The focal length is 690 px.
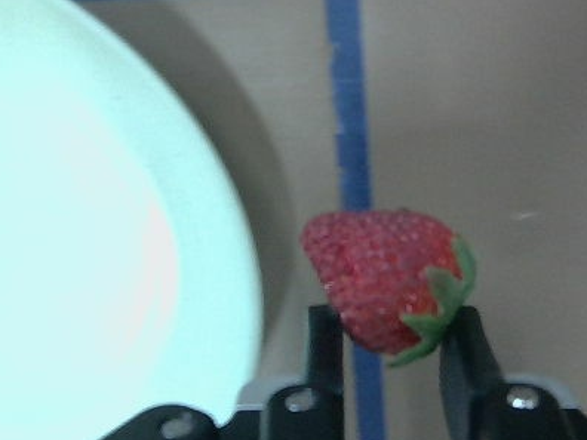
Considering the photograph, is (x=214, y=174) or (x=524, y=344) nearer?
(x=214, y=174)

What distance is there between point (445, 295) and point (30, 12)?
12.9 centimetres

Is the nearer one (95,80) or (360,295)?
(360,295)

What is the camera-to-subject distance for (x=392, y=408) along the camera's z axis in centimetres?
23.4

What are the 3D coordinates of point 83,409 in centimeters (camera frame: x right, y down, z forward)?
(-7.0, 6.4, 24.3)

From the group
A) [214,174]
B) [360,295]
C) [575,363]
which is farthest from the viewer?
[575,363]

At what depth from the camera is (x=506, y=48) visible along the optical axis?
18.6cm

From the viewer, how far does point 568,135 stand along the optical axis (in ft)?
0.630

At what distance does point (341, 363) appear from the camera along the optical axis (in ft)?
0.433

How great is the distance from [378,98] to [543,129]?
0.157ft

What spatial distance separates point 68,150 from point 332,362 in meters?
0.118

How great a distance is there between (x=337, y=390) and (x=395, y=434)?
4.98 inches

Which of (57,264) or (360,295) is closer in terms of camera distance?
(360,295)

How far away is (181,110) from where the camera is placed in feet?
0.607

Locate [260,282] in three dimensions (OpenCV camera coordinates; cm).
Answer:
(-1.0, 2.0, 22.3)

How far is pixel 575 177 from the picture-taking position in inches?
7.72

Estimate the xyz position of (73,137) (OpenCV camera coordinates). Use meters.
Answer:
(-0.064, -0.025, 0.208)

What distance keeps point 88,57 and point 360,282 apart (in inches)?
3.81

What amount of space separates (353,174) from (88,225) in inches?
3.29

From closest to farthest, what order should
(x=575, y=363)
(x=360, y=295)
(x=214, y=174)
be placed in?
(x=360, y=295), (x=214, y=174), (x=575, y=363)

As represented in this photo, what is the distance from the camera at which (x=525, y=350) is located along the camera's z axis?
0.219m

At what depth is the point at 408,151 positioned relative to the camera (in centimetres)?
20.1

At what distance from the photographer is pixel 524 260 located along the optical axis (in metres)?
0.208
